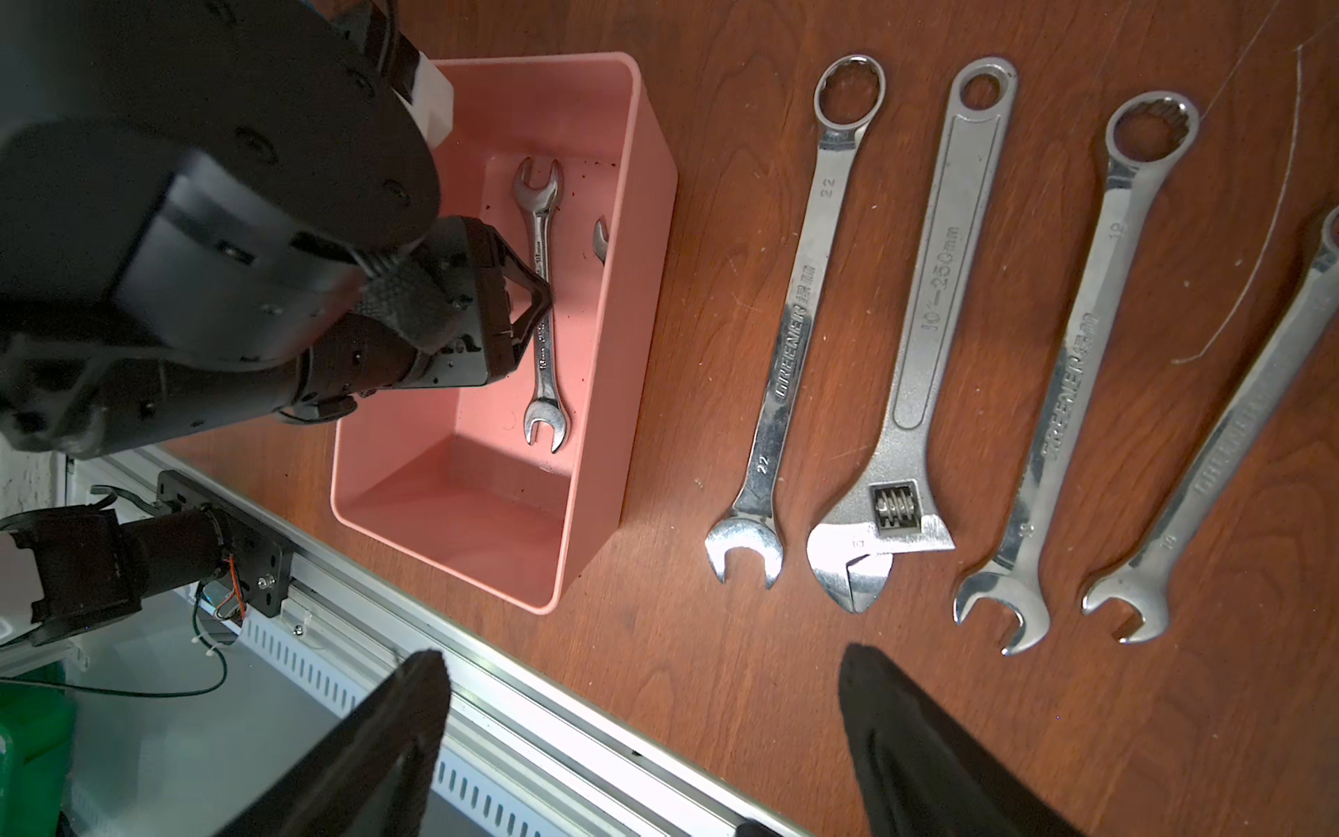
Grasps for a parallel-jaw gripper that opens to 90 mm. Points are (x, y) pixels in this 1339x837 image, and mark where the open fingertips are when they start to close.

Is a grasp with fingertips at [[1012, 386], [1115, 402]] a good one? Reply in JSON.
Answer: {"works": true}

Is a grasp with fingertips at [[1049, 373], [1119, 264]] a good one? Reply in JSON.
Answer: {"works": false, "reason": "too_narrow"}

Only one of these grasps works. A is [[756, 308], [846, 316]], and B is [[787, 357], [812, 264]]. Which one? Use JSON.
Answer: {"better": "A", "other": "too_narrow"}

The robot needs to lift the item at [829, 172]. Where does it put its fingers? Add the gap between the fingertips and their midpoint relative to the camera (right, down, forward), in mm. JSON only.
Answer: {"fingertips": [[756, 321], [835, 345]], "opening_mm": 43, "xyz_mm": [74, -40, 248]}

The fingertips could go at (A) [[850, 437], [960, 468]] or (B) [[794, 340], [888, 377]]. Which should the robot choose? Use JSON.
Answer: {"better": "A", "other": "finger_hits_object"}

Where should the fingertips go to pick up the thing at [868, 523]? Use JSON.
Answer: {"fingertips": [[871, 345], [970, 371]]}

